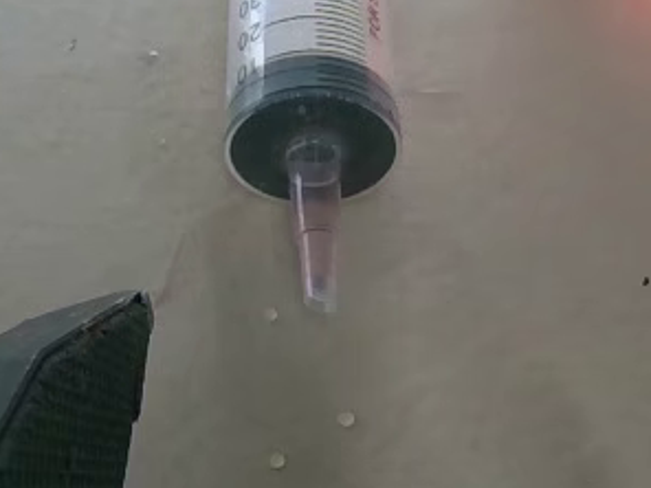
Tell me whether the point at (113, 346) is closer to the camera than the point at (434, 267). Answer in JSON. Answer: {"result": true}
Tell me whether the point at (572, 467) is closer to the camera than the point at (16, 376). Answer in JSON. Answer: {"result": false}
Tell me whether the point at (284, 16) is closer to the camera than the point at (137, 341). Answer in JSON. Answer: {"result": false}
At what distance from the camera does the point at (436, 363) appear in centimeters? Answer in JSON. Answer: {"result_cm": 16.8}
